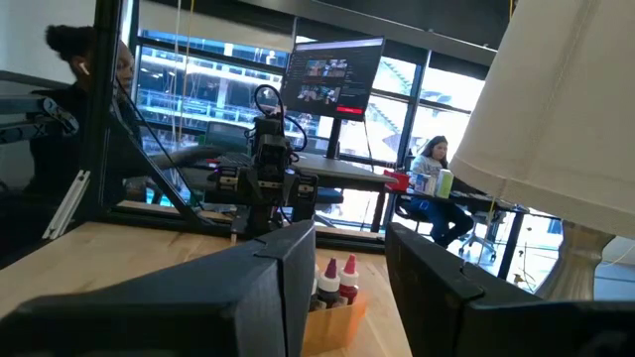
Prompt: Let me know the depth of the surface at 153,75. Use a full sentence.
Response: The estimated depth of the surface at 153,75 from the camera is 3178 mm.

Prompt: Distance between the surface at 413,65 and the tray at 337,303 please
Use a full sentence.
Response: The straight-line distance between the surface at 413,65 and the tray at 337,303 is 3514 mm.

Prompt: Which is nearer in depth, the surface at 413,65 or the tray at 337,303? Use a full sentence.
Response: Out of the surface at 413,65 and the tray at 337,303, closest to the camera is the tray at 337,303.

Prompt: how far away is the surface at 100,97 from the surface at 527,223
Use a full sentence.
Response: In the real scene, the surface at 527,223 and the surface at 100,97 are separated by 3537 mm, point to point.

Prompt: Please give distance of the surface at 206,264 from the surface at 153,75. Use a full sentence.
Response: The surface at 153,75 lies at a distance from the surface at 206,264 of about 3685 mm.

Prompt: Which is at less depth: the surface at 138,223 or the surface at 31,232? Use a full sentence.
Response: Looking at the surface at 138,223 and the surface at 31,232, the camera sits closer to the surface at 31,232.

